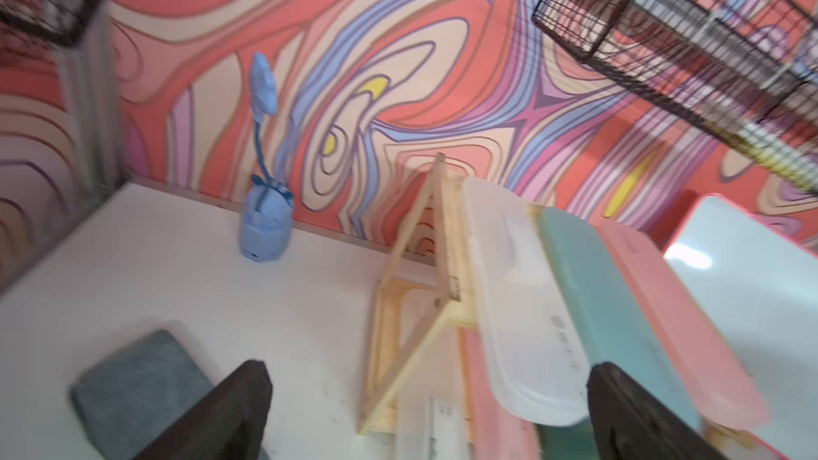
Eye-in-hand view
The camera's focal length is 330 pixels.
Horizontal side of the fingertips where the wooden easel located at (447, 222) appears: right
Side of the gripper the pink case located at (727, 398) is on (as seen in the image): right
Vertical direction in the photo, the wooden easel located at (447, 222) to the pink case located at (727, 398): down.
